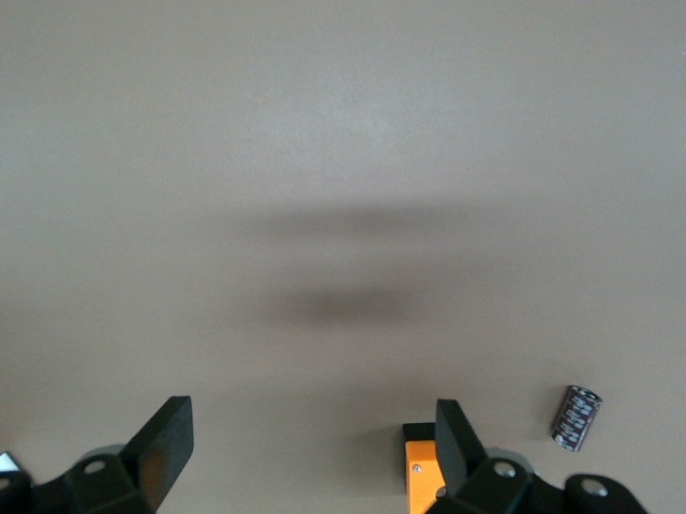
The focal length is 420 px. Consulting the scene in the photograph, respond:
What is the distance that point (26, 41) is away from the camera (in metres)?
0.378

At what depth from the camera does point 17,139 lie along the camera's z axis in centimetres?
39.8

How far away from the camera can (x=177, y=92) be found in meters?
0.386

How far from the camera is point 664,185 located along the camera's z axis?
39.7 cm

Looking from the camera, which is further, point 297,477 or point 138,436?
point 297,477

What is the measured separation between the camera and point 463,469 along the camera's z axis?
0.114 metres

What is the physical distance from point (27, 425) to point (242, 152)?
39.8 cm

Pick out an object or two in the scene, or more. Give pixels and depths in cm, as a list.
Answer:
- orange cube [420, 482]: 40.4 cm
- small black component [576, 418]: 42.7 cm

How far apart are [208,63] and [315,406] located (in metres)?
0.363

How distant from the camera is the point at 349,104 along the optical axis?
386 millimetres

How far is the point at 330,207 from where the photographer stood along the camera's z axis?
40.7cm

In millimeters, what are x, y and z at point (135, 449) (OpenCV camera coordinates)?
(-59, 53, 115)

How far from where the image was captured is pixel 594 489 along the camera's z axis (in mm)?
94

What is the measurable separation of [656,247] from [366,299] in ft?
0.967

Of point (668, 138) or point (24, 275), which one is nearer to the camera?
point (668, 138)

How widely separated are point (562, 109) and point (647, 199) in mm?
124

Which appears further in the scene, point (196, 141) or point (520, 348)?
point (520, 348)

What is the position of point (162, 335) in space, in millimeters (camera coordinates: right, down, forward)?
(-195, 82, 439)
